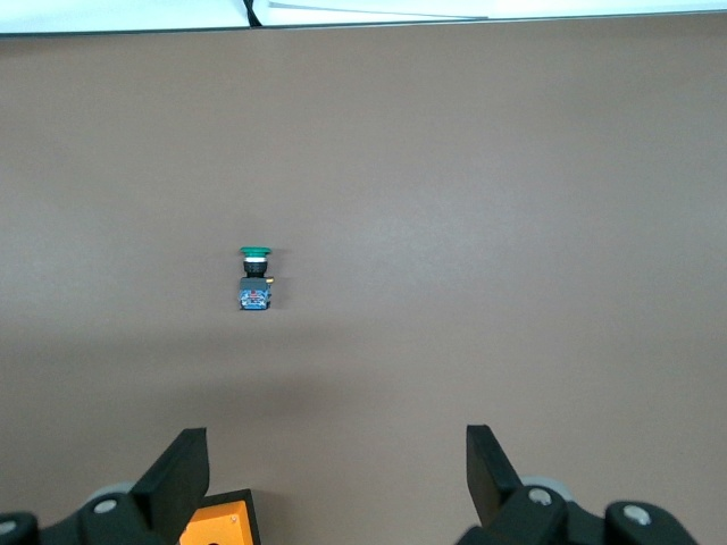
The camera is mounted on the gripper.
Q: Which is nearer to us in this shot, the surface at 554,511 or the surface at 72,300?
A: The surface at 554,511.
Q: Estimate how far from the lens the surface at 80,338 is. Roughly is fine.
A: 56 cm.
Q: How far does the camera sit from the surface at 282,503? Roughly is fine.
A: 57 cm.
Q: How far is the surface at 282,503 located from the surface at 145,182? Roughly is fine.
A: 45 cm.
